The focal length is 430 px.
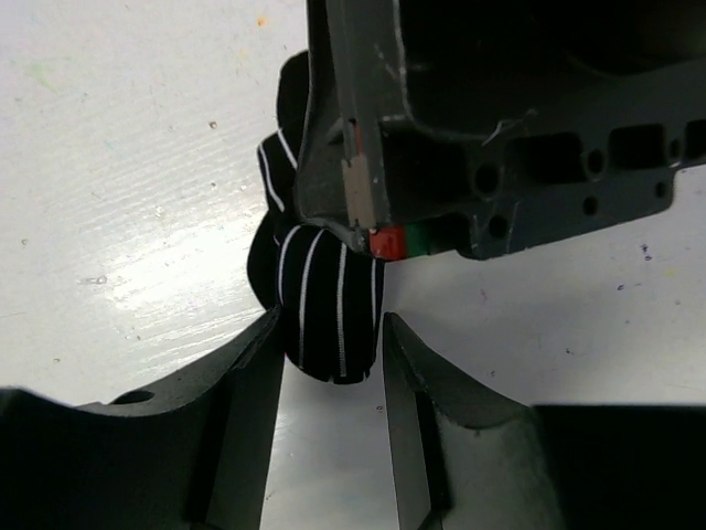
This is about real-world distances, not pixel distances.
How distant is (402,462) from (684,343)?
136 millimetres

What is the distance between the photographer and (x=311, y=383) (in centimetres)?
16.6

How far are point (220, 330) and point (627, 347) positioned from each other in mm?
155

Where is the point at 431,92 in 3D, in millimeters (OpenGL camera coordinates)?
(8, 18, -45)

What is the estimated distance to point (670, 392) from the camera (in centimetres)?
16.1

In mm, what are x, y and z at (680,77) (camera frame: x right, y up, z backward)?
(48, 28, -62)

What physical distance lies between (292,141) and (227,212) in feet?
0.145

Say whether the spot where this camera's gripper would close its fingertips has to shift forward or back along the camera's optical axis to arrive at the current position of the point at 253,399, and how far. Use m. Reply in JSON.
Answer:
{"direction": "back", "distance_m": 0.050}

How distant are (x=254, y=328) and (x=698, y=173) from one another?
0.557ft

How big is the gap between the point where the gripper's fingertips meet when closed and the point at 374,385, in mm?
35

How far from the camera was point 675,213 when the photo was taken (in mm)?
160

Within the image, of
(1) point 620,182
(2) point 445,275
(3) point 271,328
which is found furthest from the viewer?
(2) point 445,275

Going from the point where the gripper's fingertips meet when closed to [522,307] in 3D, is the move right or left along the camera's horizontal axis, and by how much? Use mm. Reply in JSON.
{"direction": "right", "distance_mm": 71}

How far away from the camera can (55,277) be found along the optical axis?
169 mm

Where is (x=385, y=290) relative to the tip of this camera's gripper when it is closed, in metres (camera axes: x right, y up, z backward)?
(0.019, 0.009, -0.015)

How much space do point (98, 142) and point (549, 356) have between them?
0.193 m

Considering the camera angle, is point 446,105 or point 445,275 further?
point 445,275

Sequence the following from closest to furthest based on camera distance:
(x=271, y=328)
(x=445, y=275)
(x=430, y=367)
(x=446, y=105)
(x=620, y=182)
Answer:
(x=446, y=105) < (x=620, y=182) < (x=430, y=367) < (x=271, y=328) < (x=445, y=275)

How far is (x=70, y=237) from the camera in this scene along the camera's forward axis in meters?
0.168

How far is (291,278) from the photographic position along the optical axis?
0.136 metres

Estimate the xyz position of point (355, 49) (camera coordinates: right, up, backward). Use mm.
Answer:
(1, 26, -50)

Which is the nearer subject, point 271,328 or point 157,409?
point 157,409

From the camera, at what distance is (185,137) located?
0.545 feet

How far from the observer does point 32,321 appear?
0.170 metres

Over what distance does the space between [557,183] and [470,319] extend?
10.9 centimetres

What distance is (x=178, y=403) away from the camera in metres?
0.069
